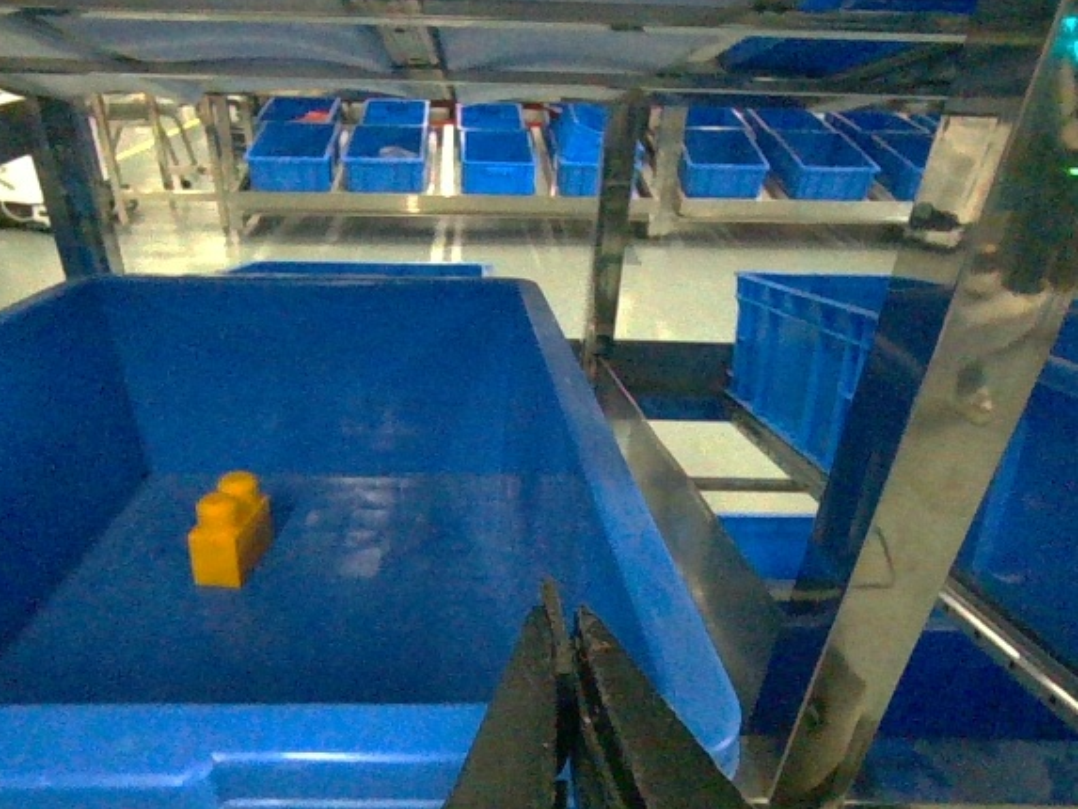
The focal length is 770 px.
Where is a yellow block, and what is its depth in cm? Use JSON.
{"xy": [228, 531], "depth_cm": 49.0}
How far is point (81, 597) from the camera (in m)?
0.496
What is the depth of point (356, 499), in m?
0.618
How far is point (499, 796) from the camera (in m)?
0.068
